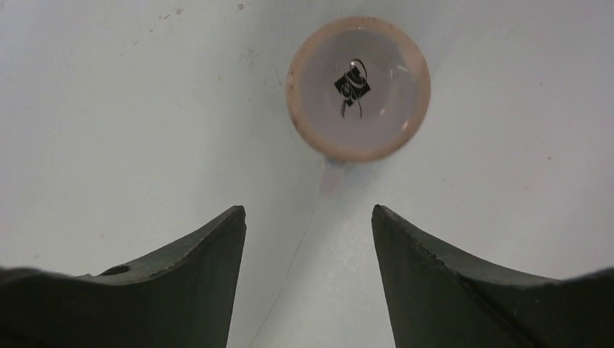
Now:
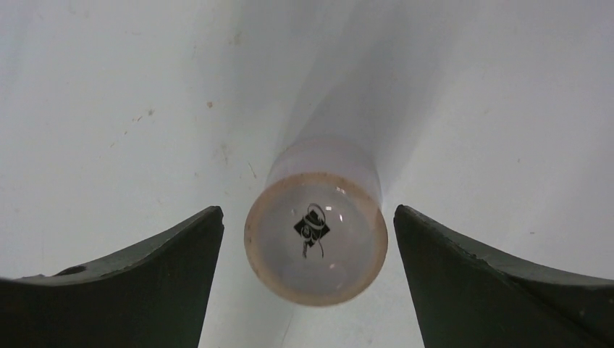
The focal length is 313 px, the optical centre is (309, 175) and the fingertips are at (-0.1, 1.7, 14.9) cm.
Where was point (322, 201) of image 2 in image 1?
[366, 54]
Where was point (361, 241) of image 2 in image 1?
[402, 98]
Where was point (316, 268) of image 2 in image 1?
[354, 129]
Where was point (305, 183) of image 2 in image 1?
[352, 29]
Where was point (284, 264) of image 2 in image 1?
[323, 122]
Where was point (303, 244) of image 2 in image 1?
[342, 103]
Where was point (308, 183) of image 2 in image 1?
[355, 30]
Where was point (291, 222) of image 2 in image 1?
[332, 79]
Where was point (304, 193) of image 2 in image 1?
[349, 43]
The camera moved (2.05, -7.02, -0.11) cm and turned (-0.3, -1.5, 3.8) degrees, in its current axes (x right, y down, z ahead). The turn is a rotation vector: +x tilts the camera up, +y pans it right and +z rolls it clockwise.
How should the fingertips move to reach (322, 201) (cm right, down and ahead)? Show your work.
Same point in image 1: (366, 54)
Lens distortion: small
Without the rotation = (366, 54) rotated by (0.3, 1.5, -3.8) degrees = (366, 48)
Parallax in y = 48 - 201 = -153 px
Pixels from centre = 48 - 175 = -127 px
Depth = (focal length × move down - pixels from centre × move ahead) / parallax = (313 × (-7.02) - (-127) × (-0.11)) / (-153) = (-2197.26 - 13.97) / (-153) = -2211.23 / (-153) = 14.5 cm
Right of the camera = (x - centre x) × depth / focal length = (322 - 309) × 14.5 / 313 = 0.6 cm
Down from the camera = (y - centre y) × depth / focal length = (201 - 175) × 14.5 / 313 = 1.2 cm
Offset = (right, down, depth) - fingertips = (0.6, 1.2, 14.5) - (-0.1, 1.7, 14.9) = (0.7, -0.5, -0.4) cm
Would the fingertips close on that exact spot? yes
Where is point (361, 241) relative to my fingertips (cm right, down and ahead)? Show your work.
Same point in image 1: (402, 98)
Lens distortion: small
Without the rotation = (402, 98) rotated by (0.3, 1.5, -3.8) degrees = (406, 89)
Parallax in y = 89 - 241 = -152 px
Pixels from centre = 89 - 175 = -86 px
Depth = (focal length × move down - pixels from centre × move ahead) / parallax = (313 × (-7.02) - (-86) × (-0.11)) / (-152) = (-2197.26 - 9.46) / (-152) = -2206.72 / (-152) = 14.5 cm
Right of the camera = (x - centre x) × depth / focal length = (361 - 309) × 14.5 / 313 = 2.4 cm
Down from the camera = (y - centre y) × depth / focal length = (241 - 175) × 14.5 / 313 = 3.1 cm
Offset = (right, down, depth) - fingertips = (2.4, 3.1, 14.5) - (-0.1, 1.7, 14.9) = (2.5, 1.4, -0.4) cm
Would the fingertips close on that exact spot? maybe
